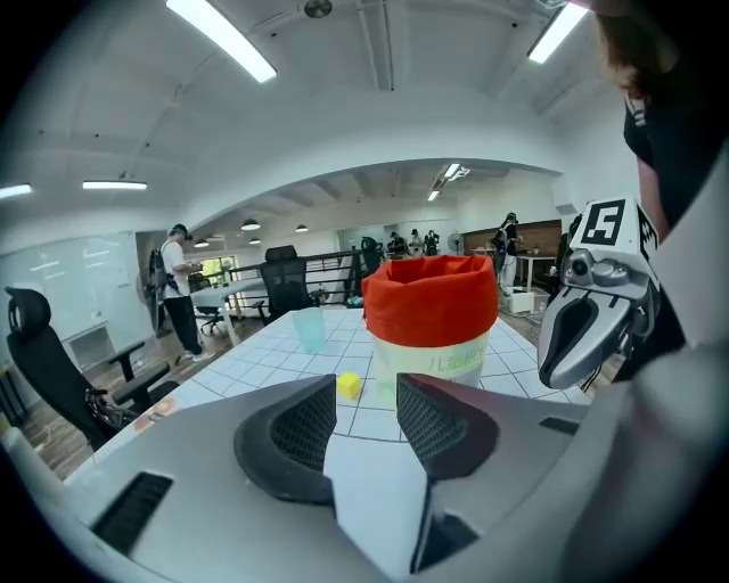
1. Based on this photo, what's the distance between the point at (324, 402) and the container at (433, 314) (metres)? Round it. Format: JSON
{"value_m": 0.12}
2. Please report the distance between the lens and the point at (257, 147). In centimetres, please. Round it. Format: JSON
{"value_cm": 204}
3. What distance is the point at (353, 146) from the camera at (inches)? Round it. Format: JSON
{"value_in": 76}
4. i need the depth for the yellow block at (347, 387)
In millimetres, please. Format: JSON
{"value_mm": 254}
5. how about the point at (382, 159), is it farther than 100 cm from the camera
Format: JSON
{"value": true}
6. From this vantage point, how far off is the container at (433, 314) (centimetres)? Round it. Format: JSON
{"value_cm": 16}
